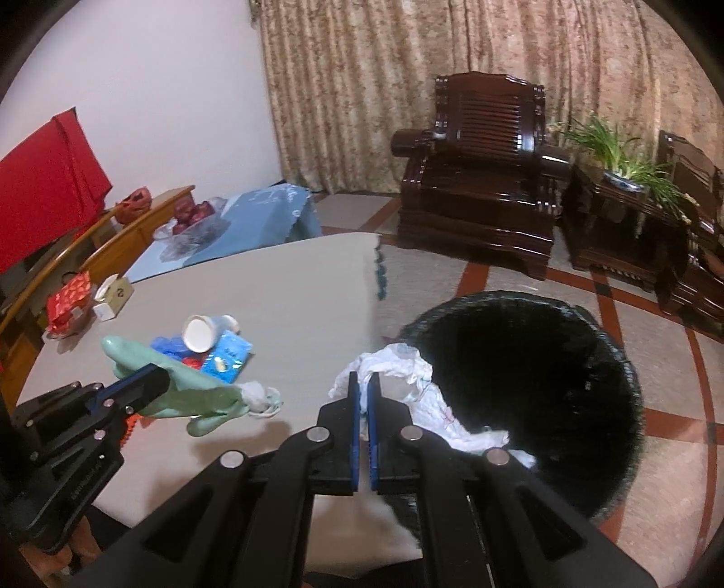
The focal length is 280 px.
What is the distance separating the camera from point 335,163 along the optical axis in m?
2.22

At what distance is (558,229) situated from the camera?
1.51 metres

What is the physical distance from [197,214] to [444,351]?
2.555ft

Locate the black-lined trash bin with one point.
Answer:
[625,371]

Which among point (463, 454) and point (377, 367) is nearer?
point (463, 454)

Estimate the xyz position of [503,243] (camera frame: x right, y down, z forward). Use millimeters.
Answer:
(668, -305, 1171)

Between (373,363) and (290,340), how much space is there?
11.68 inches

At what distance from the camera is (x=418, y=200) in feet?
4.20

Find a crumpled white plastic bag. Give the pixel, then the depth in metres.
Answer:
(398, 367), 0.128 metres

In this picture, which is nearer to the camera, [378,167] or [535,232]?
[535,232]

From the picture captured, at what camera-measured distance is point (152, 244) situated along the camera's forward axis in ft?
2.83

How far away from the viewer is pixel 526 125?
3.904 ft

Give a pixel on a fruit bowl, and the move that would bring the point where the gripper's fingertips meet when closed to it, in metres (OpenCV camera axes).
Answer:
[192,222], offset (-0.503, -0.290, 0.557)

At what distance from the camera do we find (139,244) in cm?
111.4

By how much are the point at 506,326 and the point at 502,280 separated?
96.5 cm

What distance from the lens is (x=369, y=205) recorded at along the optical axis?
80.75 inches

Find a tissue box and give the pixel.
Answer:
(113,296)

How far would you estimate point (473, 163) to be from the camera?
1.48 meters

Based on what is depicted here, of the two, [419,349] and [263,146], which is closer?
[419,349]

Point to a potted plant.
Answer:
(629, 163)

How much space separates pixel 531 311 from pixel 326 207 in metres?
2.07

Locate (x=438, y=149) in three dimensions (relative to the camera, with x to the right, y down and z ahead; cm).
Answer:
(47.3, -97.9, 147.6)
